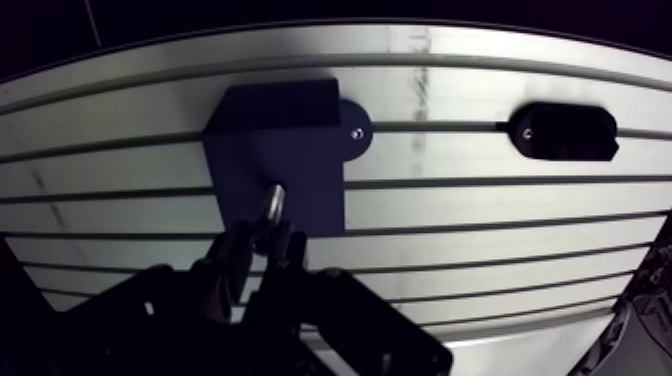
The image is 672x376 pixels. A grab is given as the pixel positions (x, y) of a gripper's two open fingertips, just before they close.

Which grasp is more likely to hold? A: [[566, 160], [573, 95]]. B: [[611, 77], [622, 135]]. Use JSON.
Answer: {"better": "A", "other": "slips"}

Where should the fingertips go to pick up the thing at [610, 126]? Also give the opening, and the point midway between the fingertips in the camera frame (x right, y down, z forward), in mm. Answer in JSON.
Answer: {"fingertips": [[565, 163], [573, 91]], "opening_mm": 64, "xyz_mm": [185, -54, 253]}

